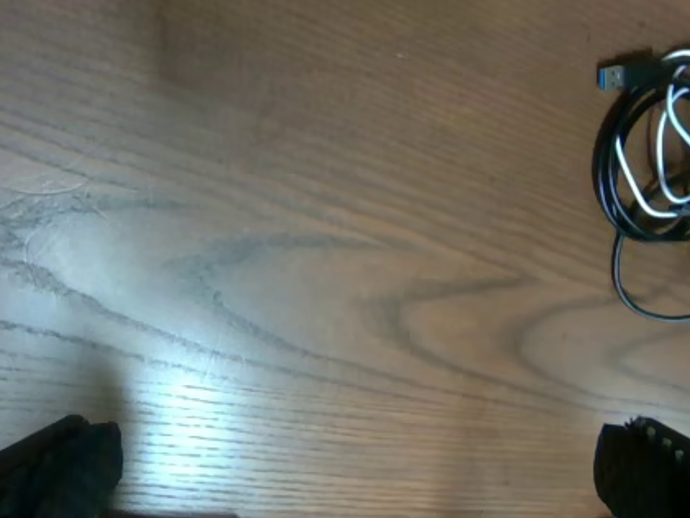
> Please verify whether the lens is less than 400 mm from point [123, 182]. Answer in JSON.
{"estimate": true}
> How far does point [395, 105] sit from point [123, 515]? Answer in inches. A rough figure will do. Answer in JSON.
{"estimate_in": 11}
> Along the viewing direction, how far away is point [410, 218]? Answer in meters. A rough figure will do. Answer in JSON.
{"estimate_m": 0.30}
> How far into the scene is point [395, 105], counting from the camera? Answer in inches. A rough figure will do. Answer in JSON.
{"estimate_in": 11}
